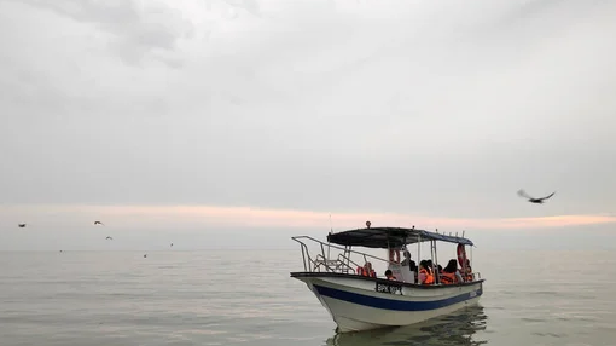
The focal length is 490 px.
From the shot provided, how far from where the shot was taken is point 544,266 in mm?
74508

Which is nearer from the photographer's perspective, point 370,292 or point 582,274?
point 370,292

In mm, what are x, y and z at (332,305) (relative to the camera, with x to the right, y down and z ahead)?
(772, 4145, 15284)

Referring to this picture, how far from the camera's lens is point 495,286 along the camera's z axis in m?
39.0

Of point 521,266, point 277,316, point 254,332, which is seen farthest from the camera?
point 521,266

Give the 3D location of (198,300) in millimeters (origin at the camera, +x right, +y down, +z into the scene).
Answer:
(-6377, 7453, 28364)

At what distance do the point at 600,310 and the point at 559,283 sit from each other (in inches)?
741

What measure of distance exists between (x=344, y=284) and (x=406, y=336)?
304 centimetres

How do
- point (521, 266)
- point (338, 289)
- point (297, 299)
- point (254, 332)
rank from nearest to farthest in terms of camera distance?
point (338, 289) → point (254, 332) → point (297, 299) → point (521, 266)

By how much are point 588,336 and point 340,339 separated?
28.4 feet

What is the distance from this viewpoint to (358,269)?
17.3m

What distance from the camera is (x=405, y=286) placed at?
51.7 ft

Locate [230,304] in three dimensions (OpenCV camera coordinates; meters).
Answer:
(-4.24, 7.16, 26.52)

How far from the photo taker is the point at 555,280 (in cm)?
4576

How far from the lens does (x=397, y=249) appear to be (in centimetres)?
1882

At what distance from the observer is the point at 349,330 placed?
52.0 ft

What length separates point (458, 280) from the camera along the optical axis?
819 inches

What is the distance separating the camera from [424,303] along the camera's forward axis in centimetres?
1726

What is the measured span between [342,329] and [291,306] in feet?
33.6

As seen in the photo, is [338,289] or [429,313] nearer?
[338,289]

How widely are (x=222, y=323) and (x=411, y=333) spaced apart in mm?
7742

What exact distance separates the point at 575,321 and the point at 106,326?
19129mm
